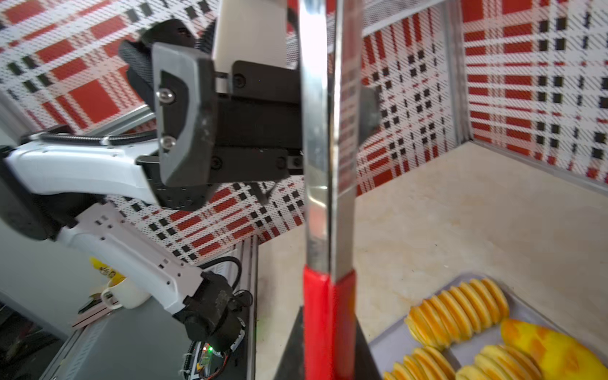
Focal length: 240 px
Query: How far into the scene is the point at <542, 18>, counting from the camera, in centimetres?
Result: It's about 42.4 centimetres away.
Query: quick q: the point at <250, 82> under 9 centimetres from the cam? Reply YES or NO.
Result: NO.
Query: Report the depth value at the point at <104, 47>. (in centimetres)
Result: I'd say 55.4 centimetres.
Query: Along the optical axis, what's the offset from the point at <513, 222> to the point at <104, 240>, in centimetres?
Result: Looks like -5.7 centimetres.
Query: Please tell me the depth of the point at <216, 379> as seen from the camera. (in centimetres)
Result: About 45.6 centimetres.
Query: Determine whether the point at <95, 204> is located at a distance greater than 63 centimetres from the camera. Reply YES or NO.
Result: NO.
